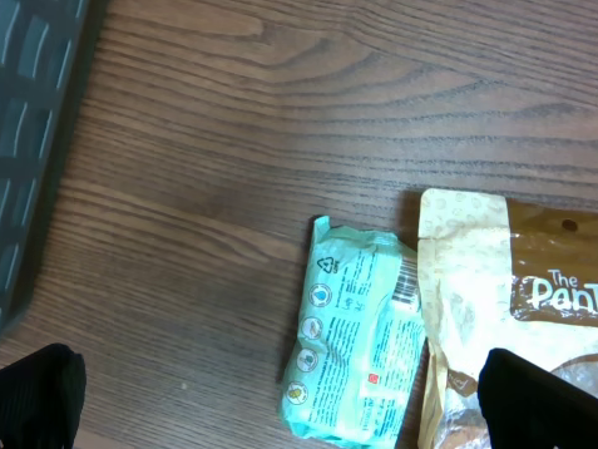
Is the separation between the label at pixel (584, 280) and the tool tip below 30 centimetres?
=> Yes.
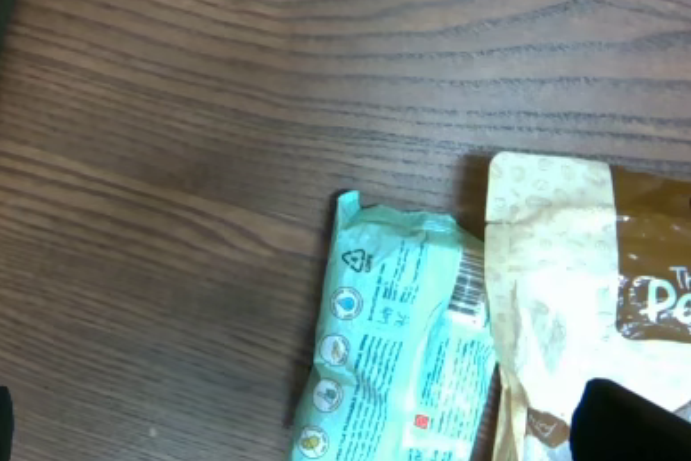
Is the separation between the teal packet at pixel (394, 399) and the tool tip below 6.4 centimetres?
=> No.
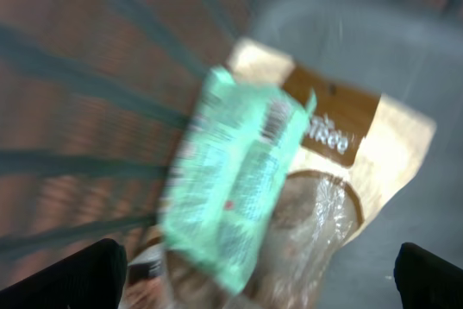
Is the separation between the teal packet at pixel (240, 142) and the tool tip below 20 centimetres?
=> Yes.
